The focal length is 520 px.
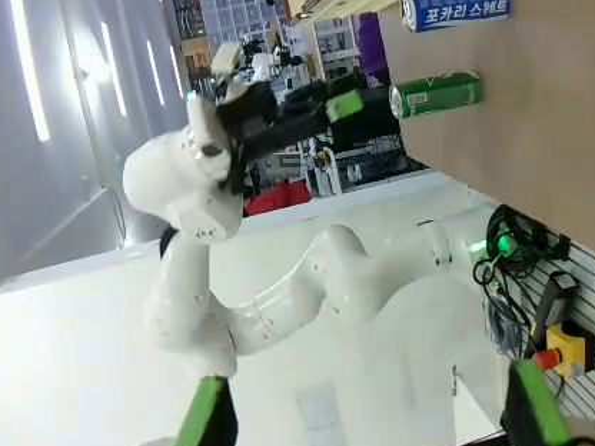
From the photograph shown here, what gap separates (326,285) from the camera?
3.271ft

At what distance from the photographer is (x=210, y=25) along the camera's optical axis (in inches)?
274.90

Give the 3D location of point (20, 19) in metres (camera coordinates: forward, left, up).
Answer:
(2.850, 1.821, 1.309)

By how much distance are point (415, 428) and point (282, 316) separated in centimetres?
171.3

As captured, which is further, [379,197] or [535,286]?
[379,197]

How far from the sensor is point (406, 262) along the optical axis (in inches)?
39.63

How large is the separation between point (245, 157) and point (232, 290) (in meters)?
1.512

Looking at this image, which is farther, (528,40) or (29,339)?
(29,339)

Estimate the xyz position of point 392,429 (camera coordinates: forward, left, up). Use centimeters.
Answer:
(235.5, -45.4, -101.3)

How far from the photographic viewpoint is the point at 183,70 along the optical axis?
7.651 meters

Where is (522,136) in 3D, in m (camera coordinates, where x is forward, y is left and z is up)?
(0.634, -0.299, 0.115)

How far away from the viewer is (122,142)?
496.8cm

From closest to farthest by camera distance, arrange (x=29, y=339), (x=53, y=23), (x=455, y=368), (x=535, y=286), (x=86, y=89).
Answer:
(x=535, y=286), (x=455, y=368), (x=29, y=339), (x=53, y=23), (x=86, y=89)

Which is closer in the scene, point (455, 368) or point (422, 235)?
point (422, 235)

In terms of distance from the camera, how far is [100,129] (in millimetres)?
4347

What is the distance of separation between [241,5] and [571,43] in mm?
7201

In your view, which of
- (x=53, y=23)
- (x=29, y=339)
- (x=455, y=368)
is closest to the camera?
(x=455, y=368)

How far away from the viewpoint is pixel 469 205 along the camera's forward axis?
2100mm

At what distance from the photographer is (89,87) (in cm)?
416.3

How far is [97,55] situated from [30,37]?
140.1cm

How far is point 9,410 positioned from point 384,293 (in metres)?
2.081

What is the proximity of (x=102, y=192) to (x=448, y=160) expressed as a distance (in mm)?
3717

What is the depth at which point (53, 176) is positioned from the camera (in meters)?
3.168
